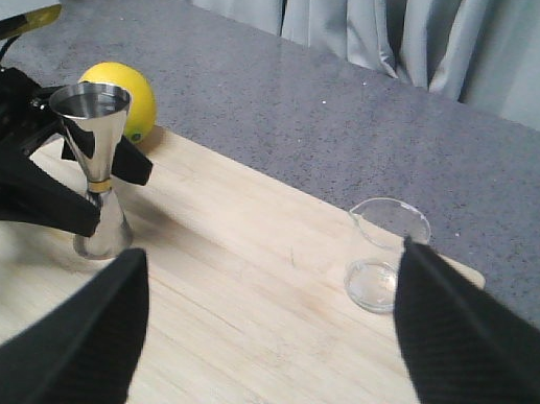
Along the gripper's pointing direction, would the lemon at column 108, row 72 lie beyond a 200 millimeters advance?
yes
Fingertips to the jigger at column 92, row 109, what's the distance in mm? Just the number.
235
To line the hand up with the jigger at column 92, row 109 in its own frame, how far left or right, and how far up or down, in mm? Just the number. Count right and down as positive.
(-113, 20)
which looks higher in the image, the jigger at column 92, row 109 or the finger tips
the jigger at column 92, row 109
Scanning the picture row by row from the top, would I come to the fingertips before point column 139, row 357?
yes
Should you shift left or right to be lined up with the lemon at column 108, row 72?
left
